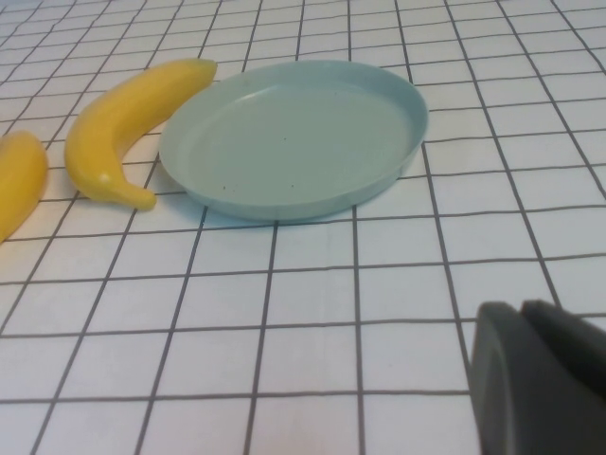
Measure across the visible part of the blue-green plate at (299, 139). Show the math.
Real span ≈ 18.1 cm
Opposite edges: (161, 160), (427, 121)
Span in pixels = √((427 - 161)² + (160 - 121)²) = 269 px
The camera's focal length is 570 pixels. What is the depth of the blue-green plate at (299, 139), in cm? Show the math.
Distance from the camera = focal length × real span / span in pixels = 570 × 18.1 / 269 = 38.4 cm
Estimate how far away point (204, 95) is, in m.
0.446
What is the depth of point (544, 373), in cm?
8.6
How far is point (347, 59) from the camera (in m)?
0.504
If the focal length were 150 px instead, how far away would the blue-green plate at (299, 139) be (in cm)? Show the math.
Distance from the camera = focal length × real span / span in pixels = 150 × 18.1 / 269 = 10.1 cm
